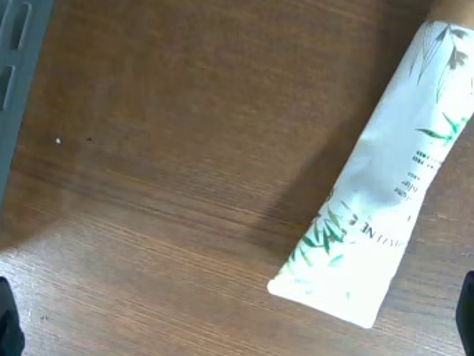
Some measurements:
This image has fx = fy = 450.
the tube located at (336, 276) left-right offset - 0.057 m to the right
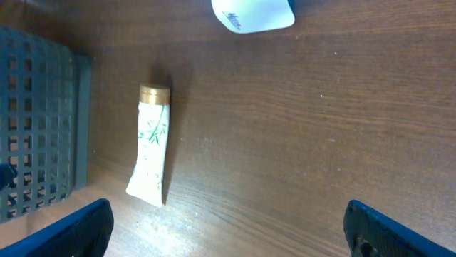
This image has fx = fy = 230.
the tube located at (146, 179) left-right offset - 0.137 m to the left
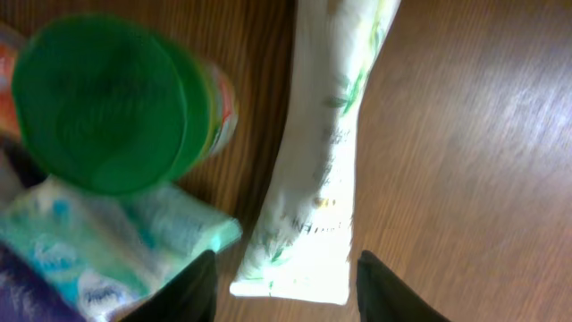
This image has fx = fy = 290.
the tube located at (295, 266) left-right offset - 0.007 m to the right
